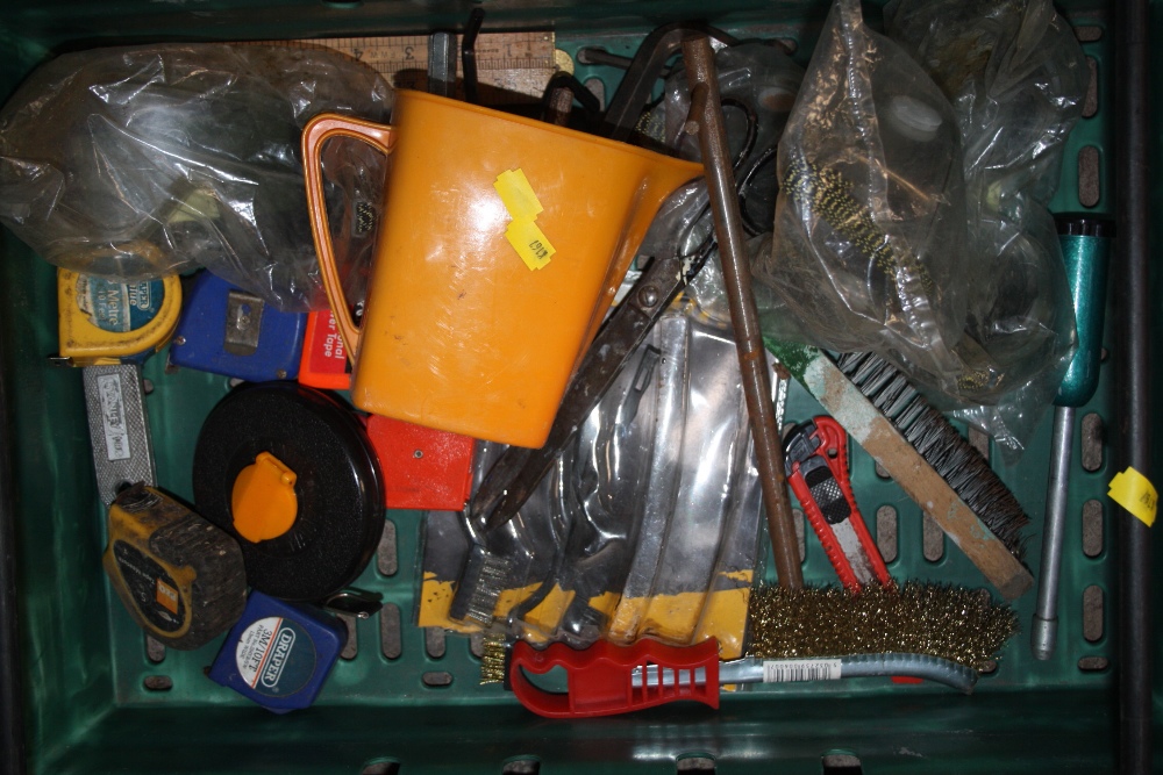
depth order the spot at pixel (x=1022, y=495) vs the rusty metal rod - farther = the spot at pixel (x=1022, y=495)
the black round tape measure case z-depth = 65.5 cm
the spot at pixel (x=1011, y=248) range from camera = 61.2 cm
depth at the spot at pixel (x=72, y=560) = 69.7 cm
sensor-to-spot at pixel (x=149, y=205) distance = 61.3 cm
